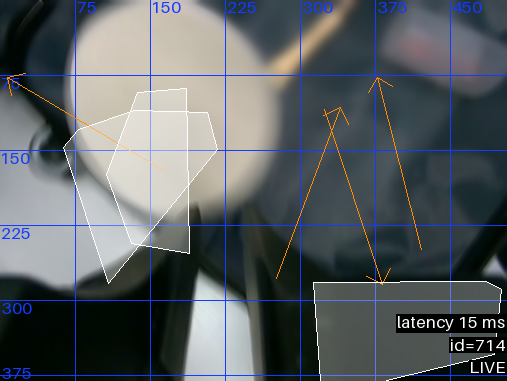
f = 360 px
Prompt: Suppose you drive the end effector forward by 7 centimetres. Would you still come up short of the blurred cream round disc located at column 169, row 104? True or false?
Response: false

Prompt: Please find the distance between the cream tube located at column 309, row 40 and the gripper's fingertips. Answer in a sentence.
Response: The fingertips are 29.5 centimetres from the cream tube located at column 309, row 40.

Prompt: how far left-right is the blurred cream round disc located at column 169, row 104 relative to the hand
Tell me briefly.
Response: Close to 2.2 centimetres left.

